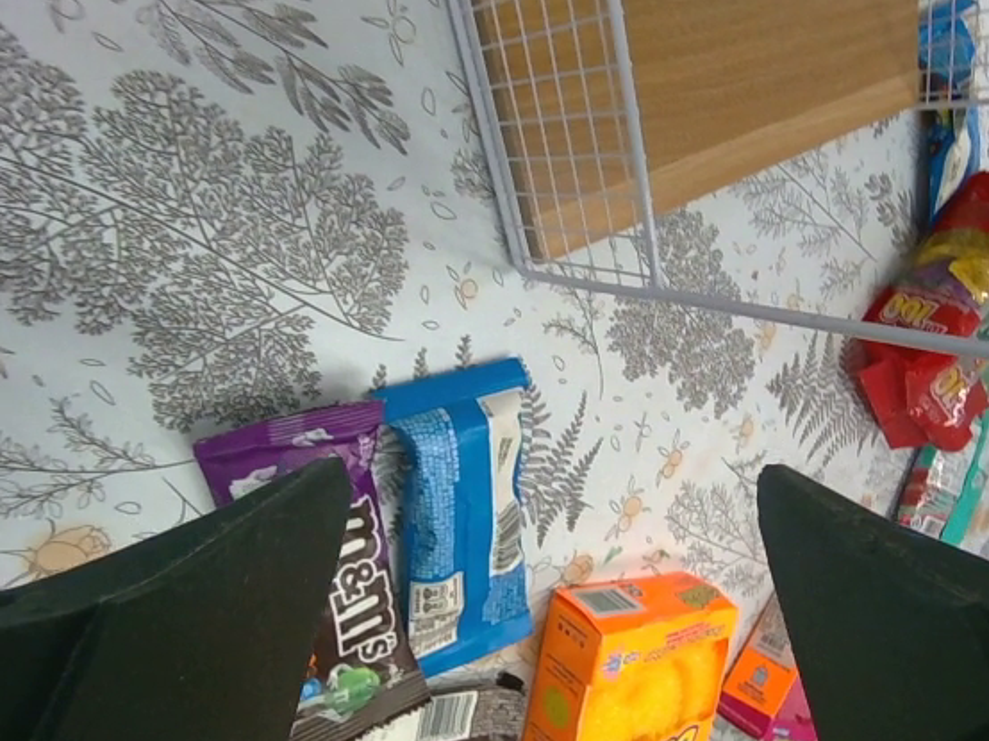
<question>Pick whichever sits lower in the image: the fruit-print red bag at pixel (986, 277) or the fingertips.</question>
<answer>The fingertips.</answer>
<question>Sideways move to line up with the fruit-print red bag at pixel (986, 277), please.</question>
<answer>0.269 m right.</answer>
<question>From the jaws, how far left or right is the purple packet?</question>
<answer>0.075 m left.</answer>
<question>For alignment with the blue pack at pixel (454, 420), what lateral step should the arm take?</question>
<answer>0.038 m left.</answer>
